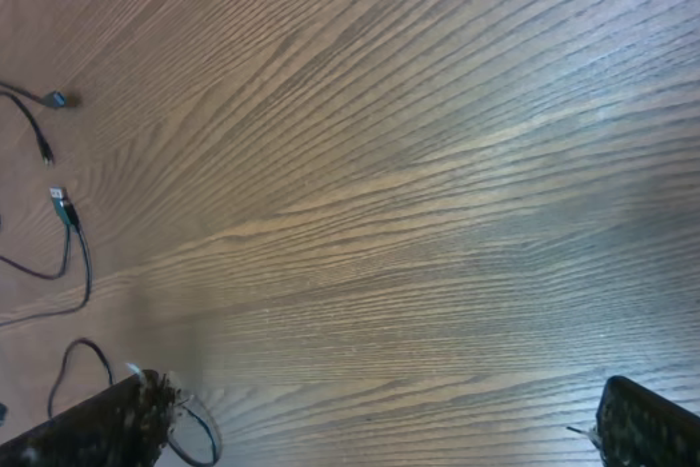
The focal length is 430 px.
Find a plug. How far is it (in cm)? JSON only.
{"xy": [64, 208], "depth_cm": 53.1}
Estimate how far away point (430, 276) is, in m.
0.318
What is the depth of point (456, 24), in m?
0.263
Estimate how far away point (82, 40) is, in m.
0.440
